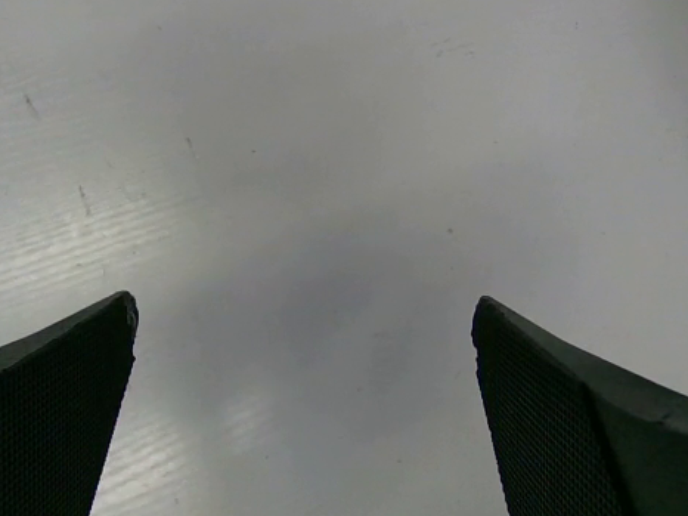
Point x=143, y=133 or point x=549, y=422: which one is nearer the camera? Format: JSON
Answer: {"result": "point x=549, y=422"}
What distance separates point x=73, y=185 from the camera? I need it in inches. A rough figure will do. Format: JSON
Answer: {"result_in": 12}
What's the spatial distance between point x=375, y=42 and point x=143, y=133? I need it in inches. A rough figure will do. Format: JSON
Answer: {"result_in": 6}
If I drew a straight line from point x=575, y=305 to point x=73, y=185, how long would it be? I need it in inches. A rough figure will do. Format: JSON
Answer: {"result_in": 12}
